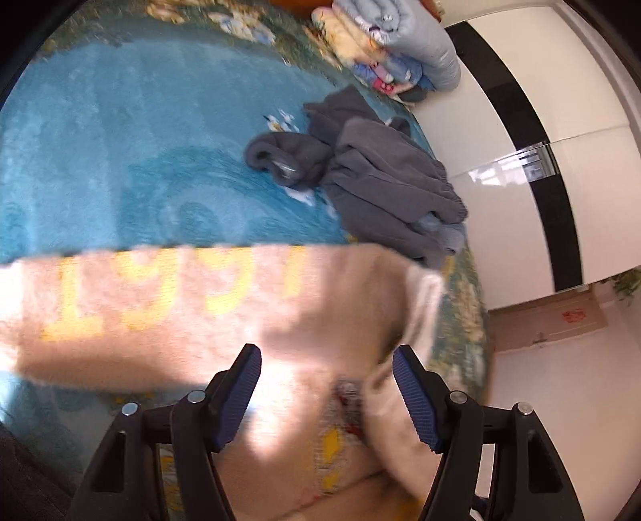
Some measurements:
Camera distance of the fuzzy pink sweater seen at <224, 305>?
19.2 cm, roughly.
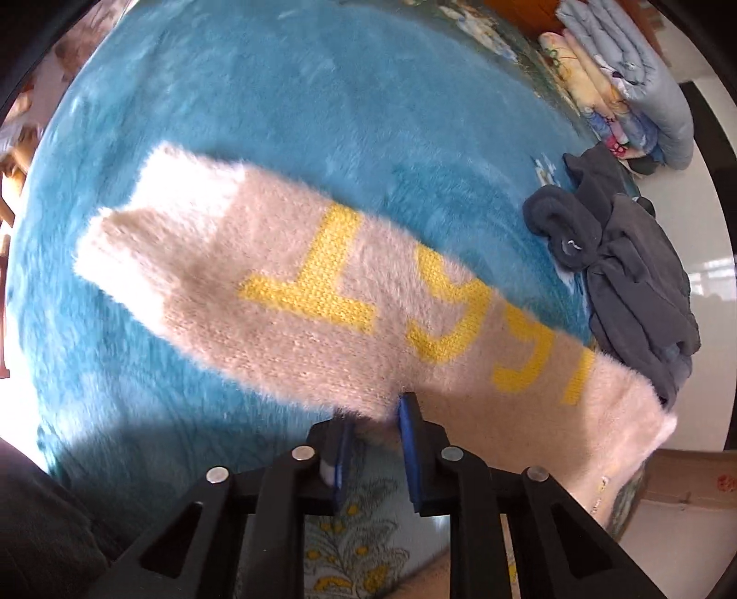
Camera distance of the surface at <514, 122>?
25.6 cm, roughly.
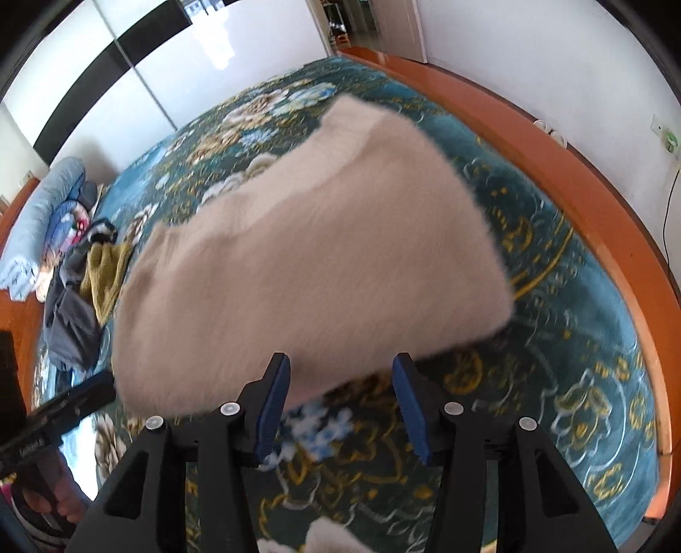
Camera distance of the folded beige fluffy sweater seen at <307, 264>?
14.8 cm, roughly.
